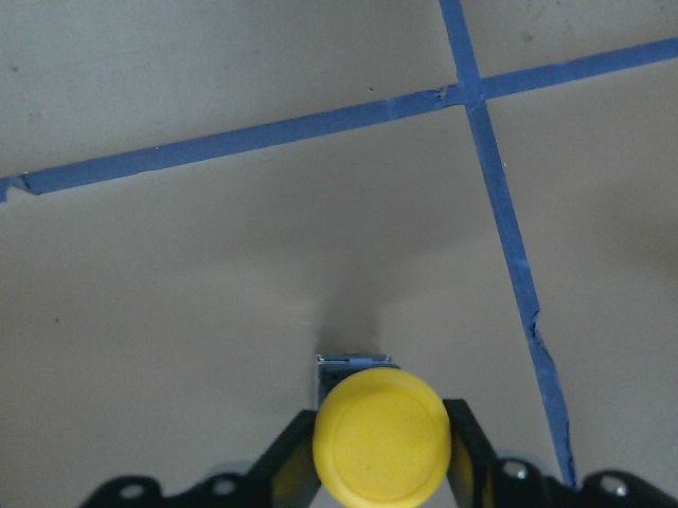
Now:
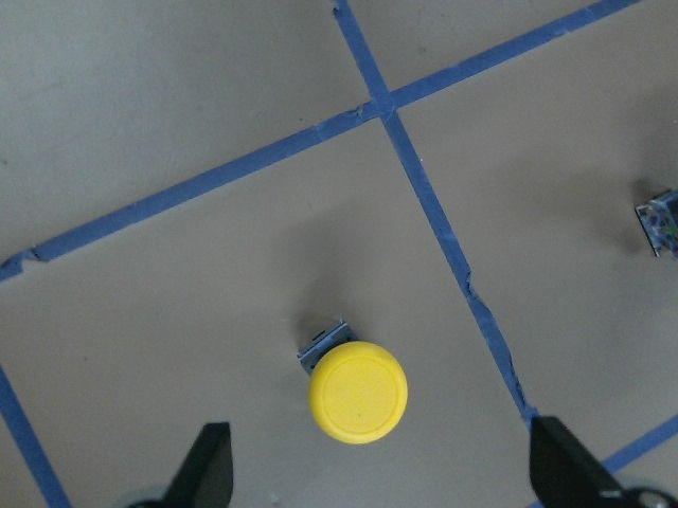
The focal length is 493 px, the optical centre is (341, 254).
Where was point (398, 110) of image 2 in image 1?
[488, 101]
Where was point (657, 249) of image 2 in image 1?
out of view
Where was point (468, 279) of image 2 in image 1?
[535, 319]
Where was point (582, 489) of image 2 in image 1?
on the gripper
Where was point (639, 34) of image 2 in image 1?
out of view
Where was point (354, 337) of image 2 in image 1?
[388, 362]
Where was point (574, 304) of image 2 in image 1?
[656, 374]
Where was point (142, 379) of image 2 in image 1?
[119, 359]
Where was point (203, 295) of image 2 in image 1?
[214, 273]
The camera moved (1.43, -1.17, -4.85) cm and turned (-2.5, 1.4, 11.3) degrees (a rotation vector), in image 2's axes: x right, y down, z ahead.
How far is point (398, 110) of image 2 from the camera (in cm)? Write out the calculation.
Match in image 1: (488, 101)
Lens distortion: small
Without the rotation = (488, 101) rotated by (2.5, -1.4, -11.3) degrees = (442, 53)
Shift in y = 53 - 110 = -57 px
Pixels from centre = 53 - 254 = -201 px
Depth = (focal length * move down - pixels from centre * move ahead) / shift = (493 * (-1.17) - (-201) * (-4.85)) / (-57) = (-576.81 - 974.85) / (-57) = -1551.66 / (-57) = 27.2 cm
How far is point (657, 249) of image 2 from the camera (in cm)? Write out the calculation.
Match in image 1: out of view, so can't triangulate
Estimated depth ≈ 28.5 cm
